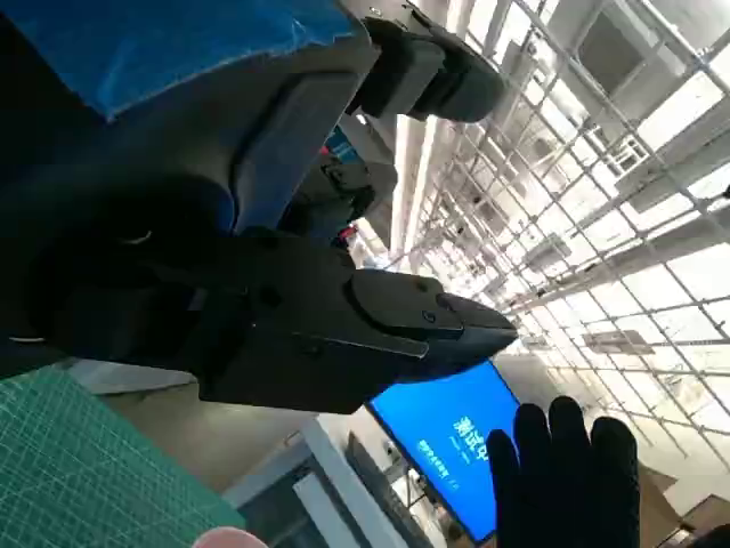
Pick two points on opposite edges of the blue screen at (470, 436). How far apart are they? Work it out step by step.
Real size: about 32.8 cm
Endpoints: (423, 474), (516, 399)
Apparent size = sqrt((516 - 423)^2 + (474 - 399)^2) = 119 px
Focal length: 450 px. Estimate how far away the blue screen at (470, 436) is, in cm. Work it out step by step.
Distance from the camera = focal length * real size / apparent size = 450 * 32.8 / 119 = 124.0 cm
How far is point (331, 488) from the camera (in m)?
1.018
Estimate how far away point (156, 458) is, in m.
0.448
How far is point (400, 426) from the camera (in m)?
1.154
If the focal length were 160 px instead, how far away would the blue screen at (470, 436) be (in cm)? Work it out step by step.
Distance from the camera = focal length * real size / apparent size = 160 * 32.8 / 119 = 44.1 cm
